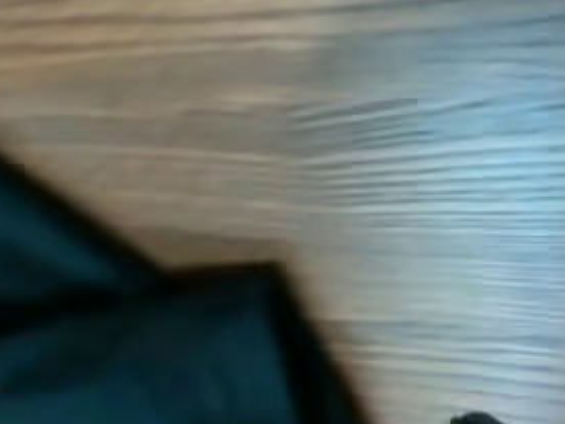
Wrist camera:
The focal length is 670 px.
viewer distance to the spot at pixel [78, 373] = 29.1 centimeters
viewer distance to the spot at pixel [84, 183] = 26.7 centimeters
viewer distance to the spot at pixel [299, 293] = 26.0 centimeters
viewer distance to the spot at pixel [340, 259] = 23.9 centimeters
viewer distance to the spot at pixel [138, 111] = 22.9 centimeters
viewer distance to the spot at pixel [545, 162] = 18.5 centimeters
